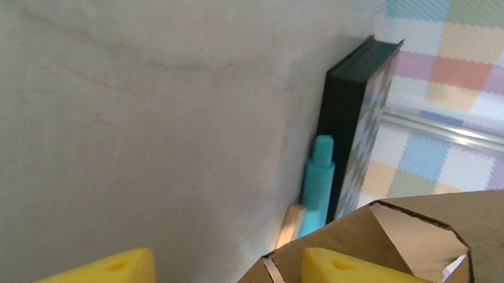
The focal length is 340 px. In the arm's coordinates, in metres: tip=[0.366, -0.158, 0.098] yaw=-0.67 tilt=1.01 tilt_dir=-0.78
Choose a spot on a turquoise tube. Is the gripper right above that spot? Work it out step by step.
Turquoise tube: pixel (319, 168)
Spot straight below the gripper: (57, 177)
Error right in the picture ≈ 0.273 m
Error up in the picture ≈ -0.155 m (as if seen from straight overhead; perspective puts the point's pixel above the landing spot)
Picture right, in the arm's axes = (cos(yaw), sin(yaw)) = (cos(-0.67), sin(-0.67)) = (0.784, -0.621)
Picture up, in the arm's axes = (-sin(yaw), cos(yaw)) = (0.621, 0.784)
Move = error right * picture right + error up * picture up = 0.273 * (0.784, -0.621) + (-0.155) * (0.621, 0.784) = (0.118, -0.291) m
Goal = tip + move = (0.366, -0.158) + (0.118, -0.291) = (0.484, -0.449) m
Distance to move = sqrt(0.118^2 + (-0.291)^2) = 0.314 m
Lined up (within 0.02 m)? 0.314 >= 0.02, so no
